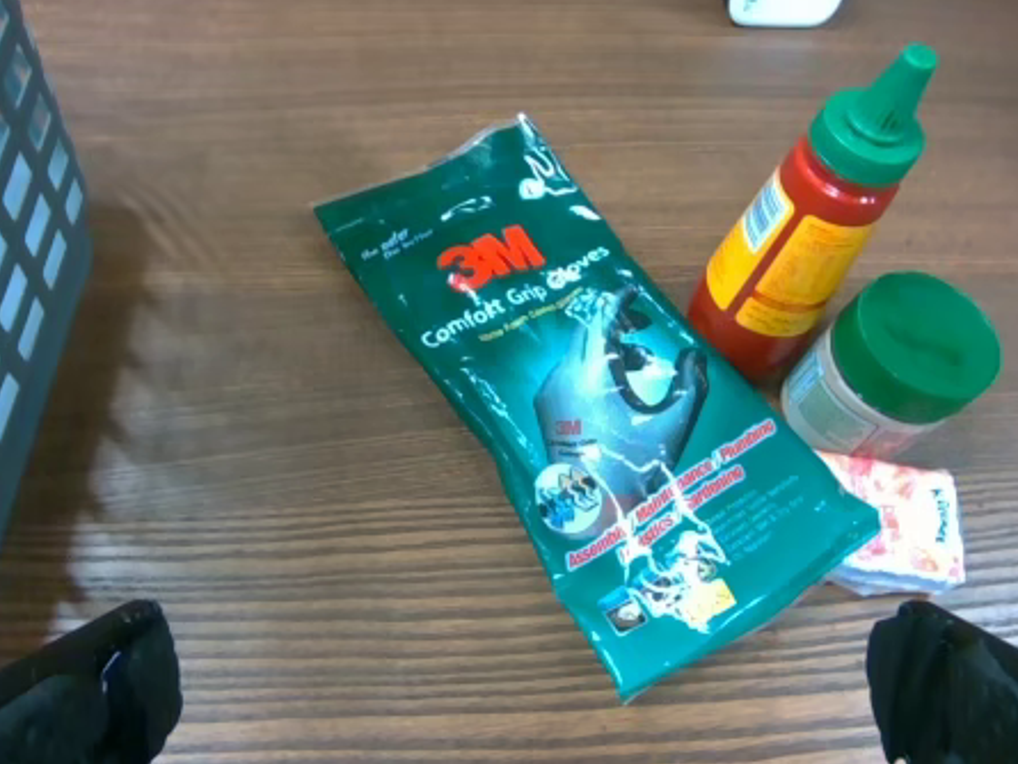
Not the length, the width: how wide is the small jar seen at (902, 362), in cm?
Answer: 6.0 cm
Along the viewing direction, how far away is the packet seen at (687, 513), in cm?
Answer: 32.2 cm
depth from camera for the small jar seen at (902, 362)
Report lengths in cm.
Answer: 30.8 cm
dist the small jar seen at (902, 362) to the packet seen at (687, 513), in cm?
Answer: 11.0 cm
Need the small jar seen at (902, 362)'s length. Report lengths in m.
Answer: 0.093 m
